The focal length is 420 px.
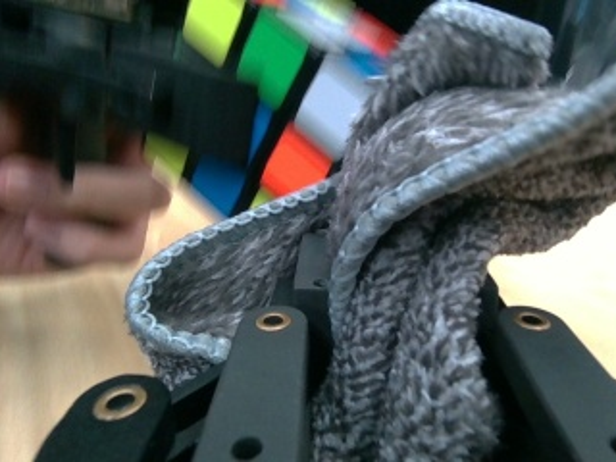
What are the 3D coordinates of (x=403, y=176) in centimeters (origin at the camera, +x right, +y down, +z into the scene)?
(1.6, -0.9, 6.9)

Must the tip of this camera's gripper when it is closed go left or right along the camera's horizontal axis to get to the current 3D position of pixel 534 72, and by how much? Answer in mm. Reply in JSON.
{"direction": "right", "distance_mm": 19}

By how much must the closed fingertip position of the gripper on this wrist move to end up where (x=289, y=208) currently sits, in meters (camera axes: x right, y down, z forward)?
(-0.023, -0.012, -0.005)

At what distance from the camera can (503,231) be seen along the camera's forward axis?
7.0 centimetres

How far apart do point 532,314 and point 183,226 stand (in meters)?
0.33

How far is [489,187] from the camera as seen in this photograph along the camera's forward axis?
2.68 inches

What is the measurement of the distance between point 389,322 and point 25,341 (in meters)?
0.27

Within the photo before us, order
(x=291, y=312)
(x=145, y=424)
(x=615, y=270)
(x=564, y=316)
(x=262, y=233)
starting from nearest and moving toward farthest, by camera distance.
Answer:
(x=145, y=424) < (x=291, y=312) < (x=262, y=233) < (x=564, y=316) < (x=615, y=270)

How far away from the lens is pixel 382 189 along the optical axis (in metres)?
0.07

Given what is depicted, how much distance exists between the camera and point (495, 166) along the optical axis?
2.34 inches

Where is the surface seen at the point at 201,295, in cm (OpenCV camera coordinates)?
(-2.7, 1.7, 11.0)

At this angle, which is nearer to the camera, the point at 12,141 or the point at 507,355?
the point at 507,355

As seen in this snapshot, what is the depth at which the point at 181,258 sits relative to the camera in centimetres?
11.0

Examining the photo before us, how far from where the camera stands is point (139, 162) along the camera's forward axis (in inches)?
7.45

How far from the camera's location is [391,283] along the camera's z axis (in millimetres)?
73

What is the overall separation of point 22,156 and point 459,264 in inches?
6.43

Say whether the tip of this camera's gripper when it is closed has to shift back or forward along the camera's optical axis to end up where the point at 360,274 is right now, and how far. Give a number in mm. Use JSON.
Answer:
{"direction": "back", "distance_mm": 35}

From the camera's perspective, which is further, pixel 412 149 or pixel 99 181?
pixel 99 181

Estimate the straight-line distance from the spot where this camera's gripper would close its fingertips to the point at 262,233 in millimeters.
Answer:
31

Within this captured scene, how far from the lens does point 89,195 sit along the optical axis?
0.17 metres

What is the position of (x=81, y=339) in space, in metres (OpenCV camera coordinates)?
(-0.133, 0.065, 0.259)

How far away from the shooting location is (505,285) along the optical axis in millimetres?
271

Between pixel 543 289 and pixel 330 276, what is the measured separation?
238 millimetres

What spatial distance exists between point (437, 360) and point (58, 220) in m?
0.16

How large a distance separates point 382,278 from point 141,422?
4.2 cm

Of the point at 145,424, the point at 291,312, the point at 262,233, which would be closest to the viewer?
the point at 145,424

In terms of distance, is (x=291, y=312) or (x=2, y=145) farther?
(x=2, y=145)
